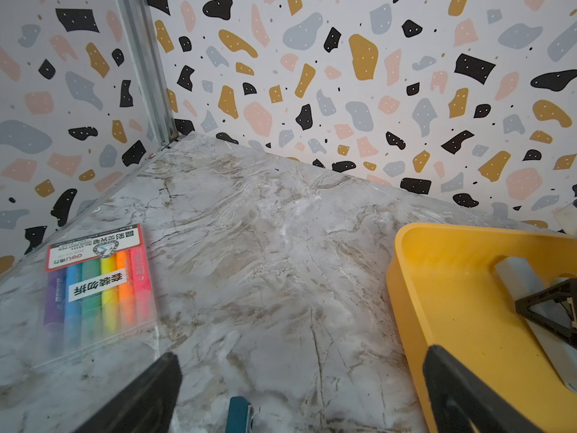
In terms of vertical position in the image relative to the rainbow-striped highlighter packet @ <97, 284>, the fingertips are further down.
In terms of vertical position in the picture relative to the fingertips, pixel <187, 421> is further down.
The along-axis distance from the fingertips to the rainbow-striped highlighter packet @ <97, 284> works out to 13.5 cm.
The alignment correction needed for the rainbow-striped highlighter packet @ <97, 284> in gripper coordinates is 20.5 cm left and 7.5 cm down.
